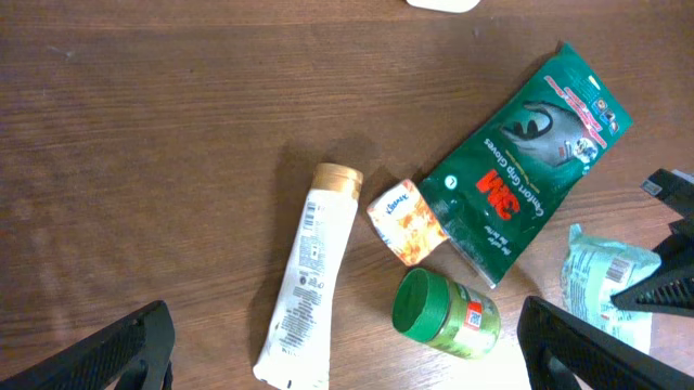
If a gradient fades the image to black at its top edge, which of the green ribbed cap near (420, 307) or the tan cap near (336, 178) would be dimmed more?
the tan cap
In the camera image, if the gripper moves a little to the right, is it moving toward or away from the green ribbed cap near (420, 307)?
toward
